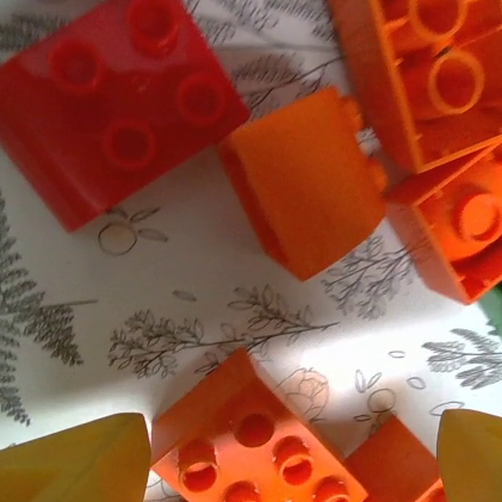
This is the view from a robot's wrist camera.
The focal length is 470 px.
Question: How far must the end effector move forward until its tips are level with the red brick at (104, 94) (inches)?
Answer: About 0.9in.

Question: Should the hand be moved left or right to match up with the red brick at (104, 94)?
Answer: Left.

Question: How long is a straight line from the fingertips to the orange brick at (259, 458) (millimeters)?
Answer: About 21mm.

